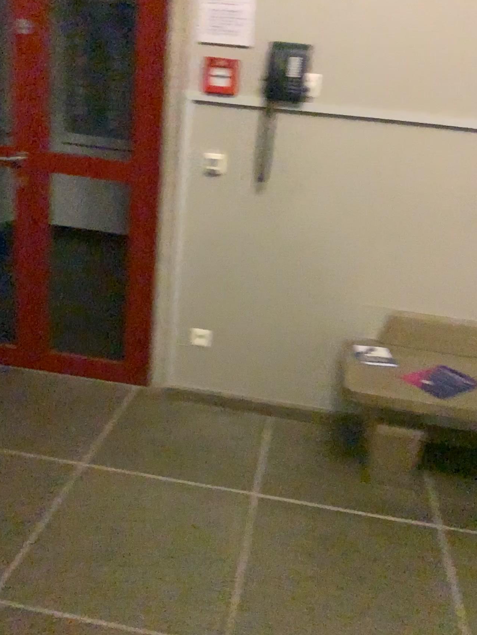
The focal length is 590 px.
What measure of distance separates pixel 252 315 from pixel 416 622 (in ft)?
4.55

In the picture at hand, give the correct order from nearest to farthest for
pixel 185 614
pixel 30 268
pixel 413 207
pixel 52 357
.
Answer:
pixel 185 614
pixel 413 207
pixel 30 268
pixel 52 357

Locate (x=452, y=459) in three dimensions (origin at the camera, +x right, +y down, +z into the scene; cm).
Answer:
(94, 62, 261)

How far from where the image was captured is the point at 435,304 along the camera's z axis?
2583mm

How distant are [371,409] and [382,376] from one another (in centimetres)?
15

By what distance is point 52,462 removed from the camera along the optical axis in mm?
2340

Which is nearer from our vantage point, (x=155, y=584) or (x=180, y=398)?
(x=155, y=584)

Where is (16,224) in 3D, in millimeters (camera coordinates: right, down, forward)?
(-1030, -434, 2749)

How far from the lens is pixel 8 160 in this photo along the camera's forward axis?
2636 mm

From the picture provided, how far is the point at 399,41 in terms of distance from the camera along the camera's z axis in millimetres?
2239

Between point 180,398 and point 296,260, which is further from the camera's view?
point 180,398

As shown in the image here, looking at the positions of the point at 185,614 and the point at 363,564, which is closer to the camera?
the point at 185,614

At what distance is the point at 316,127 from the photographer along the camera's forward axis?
7.86 ft

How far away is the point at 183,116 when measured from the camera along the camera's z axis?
8.03 feet

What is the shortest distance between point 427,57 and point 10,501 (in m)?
2.25

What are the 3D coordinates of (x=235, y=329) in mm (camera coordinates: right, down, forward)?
(-13, 55, 2752)

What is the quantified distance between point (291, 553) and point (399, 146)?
1.60 metres

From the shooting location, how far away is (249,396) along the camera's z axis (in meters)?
2.86

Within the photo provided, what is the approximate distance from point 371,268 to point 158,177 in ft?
3.32

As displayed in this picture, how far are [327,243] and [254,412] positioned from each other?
2.89ft

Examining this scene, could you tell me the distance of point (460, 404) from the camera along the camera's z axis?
7.15ft

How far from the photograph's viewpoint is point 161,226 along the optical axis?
8.63ft

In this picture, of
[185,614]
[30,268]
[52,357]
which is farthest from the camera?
[52,357]
